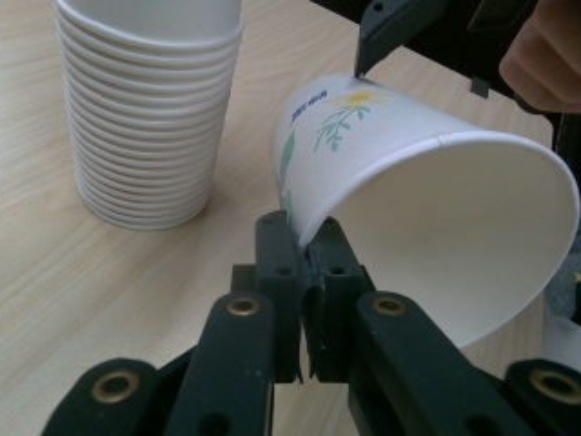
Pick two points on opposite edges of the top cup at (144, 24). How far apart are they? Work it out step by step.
Actual size ~ 5.7 cm
Edge pixels: (82, 24), (240, 24)
Size in the image = 240 - 82 = 158 px
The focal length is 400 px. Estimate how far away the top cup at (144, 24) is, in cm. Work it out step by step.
Distance = focal length * actual size / size in the image = 400 * 5.7 / 158 = 14.4 cm
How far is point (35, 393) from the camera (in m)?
0.143
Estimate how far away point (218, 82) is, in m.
0.160
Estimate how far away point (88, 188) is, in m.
0.193
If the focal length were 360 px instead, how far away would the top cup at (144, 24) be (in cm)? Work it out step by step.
Distance = focal length * actual size / size in the image = 360 * 5.7 / 158 = 13.0 cm
